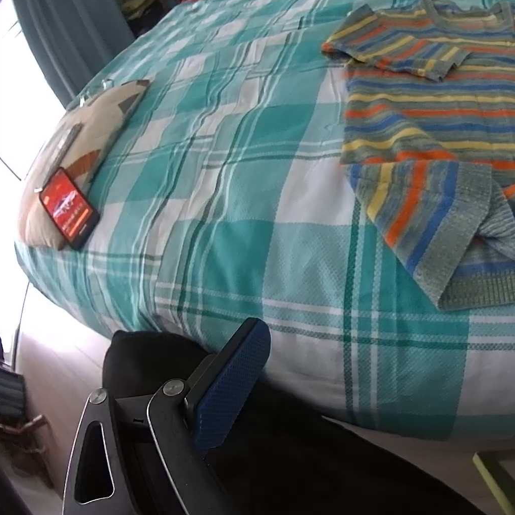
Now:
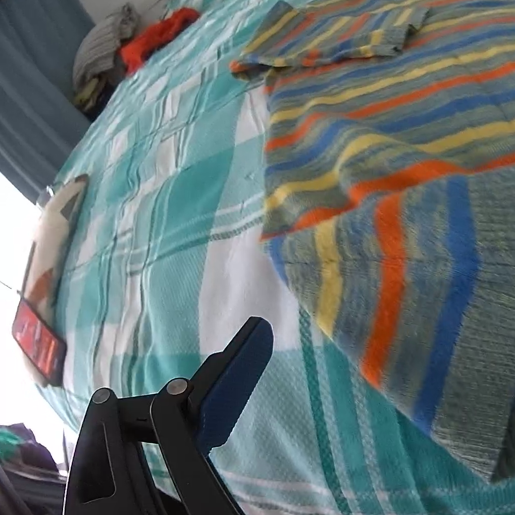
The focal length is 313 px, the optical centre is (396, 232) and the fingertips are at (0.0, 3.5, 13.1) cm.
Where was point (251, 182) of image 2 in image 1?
[329, 131]
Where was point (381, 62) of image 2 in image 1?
[428, 83]
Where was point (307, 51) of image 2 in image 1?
[380, 56]
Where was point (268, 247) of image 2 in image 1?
[350, 167]
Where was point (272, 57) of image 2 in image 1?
[355, 51]
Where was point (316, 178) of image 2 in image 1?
[378, 142]
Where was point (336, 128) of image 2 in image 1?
[395, 118]
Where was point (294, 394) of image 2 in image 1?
[340, 248]
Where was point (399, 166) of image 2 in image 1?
[427, 149]
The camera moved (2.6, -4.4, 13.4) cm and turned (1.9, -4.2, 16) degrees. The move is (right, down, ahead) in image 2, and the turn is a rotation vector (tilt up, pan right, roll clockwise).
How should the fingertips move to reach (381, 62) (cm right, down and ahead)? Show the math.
Match in image 1: (428, 83)
Lens distortion: large, but it has little effect on this depth
Corrected for the turn = (428, 83) rotated by (-1.9, 4.2, -16) degrees = (410, 89)
Disparity in x = 410 - 381 = 29 px
Pixels from centre = 410 - 396 = 14 px
Depth = (focal length * move right - pixels from centre * move ahead) / disparity = (313 * 2.6 - 14 * 13.4) / 29 = (813.8 - 187.6) / 29 = 626.2 / 29 = 21.6 cm
Right of the camera ≈ -1.2 cm
Down from the camera ≈ -13.1 cm
Offset = (right, down, depth) - fingertips = (-1.2, -13.1, 21.6) - (0.0, 3.5, 13.1) = (-1.2, -16.6, 8.5) cm
Between the fingers? no
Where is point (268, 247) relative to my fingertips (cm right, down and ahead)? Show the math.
Match in image 1: (350, 167)
Lens distortion: small
Corrected for the turn = (350, 167) rotated by (-1.9, 4.2, -16) degrees = (359, 190)
Disparity in x = 359 - 268 = 91 px
Pixels from centre = 359 - 396 = -37 px
Depth = (focal length * move right - pixels from centre * move ahead) / disparity = (313 * 2.6 - (-37) * 13.4) / 91 = (813.8 - (-495.8)) / 91 = 1309.6 / 91 = 14.4 cm
Right of the camera ≈ -6.3 cm
Down from the camera ≈ 0.7 cm
Offset = (right, down, depth) - fingertips = (-6.3, 0.7, 14.4) - (0.0, 3.5, 13.1) = (-6.3, -2.8, 1.3) cm
Between the fingers? no
